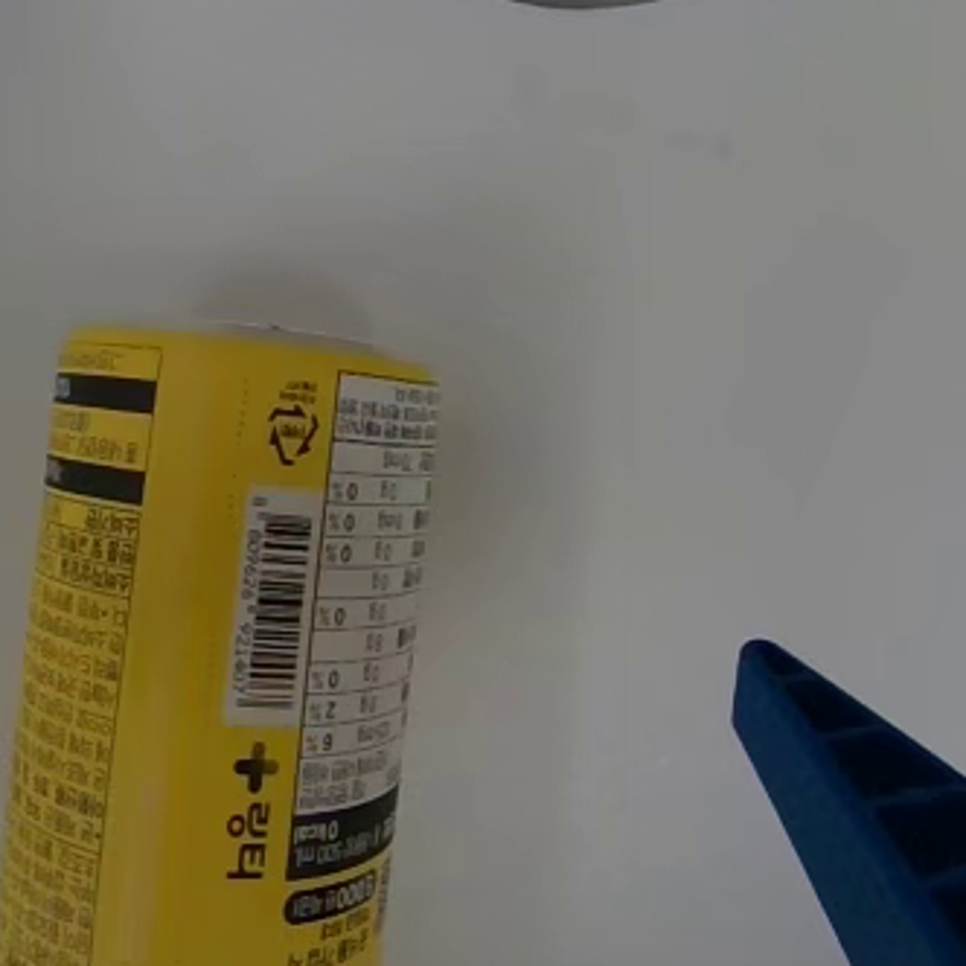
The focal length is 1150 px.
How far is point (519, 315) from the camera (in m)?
0.23
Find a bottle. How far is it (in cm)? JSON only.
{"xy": [208, 792], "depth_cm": 15.9}
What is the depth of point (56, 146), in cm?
22.7
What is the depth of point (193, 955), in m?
0.16
